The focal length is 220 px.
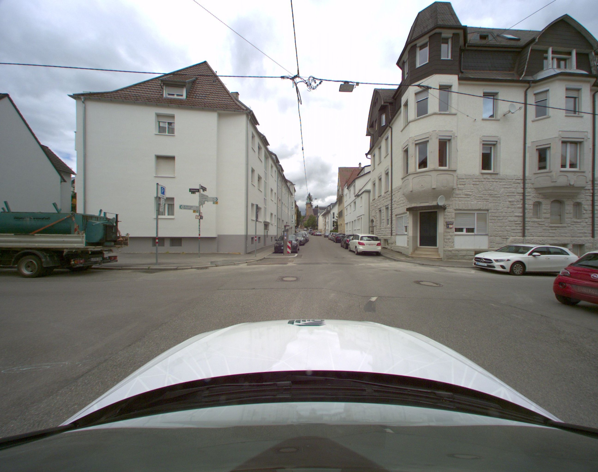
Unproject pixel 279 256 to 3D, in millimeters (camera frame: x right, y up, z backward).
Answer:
(-1505, -1376, -14126)

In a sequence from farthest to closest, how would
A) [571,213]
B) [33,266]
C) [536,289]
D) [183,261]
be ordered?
[571,213]
[183,261]
[33,266]
[536,289]

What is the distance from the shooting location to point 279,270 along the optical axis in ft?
29.4

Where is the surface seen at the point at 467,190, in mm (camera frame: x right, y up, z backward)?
(10185, 2671, -13852)

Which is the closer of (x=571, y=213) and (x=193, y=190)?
(x=193, y=190)

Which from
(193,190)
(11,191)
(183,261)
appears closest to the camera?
(183,261)

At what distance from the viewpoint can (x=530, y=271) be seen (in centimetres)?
1001

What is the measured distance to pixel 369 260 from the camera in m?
13.4

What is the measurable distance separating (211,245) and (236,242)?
1.69 m

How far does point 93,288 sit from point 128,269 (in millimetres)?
3960

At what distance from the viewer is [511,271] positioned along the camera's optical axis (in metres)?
9.95

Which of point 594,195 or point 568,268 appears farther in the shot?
point 594,195

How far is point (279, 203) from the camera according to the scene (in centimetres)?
3220

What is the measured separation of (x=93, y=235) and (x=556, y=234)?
24.6m

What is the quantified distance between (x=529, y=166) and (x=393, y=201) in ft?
27.1

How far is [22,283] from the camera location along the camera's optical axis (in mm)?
6526

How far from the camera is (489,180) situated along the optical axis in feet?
45.6

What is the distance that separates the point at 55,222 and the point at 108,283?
3.32m

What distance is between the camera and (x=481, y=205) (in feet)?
45.6

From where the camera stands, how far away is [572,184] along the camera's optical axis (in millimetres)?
13532

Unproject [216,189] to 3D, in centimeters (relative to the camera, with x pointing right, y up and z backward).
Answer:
(-600, 310, -1553)

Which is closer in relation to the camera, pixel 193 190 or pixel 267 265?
pixel 267 265

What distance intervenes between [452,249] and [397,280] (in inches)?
345
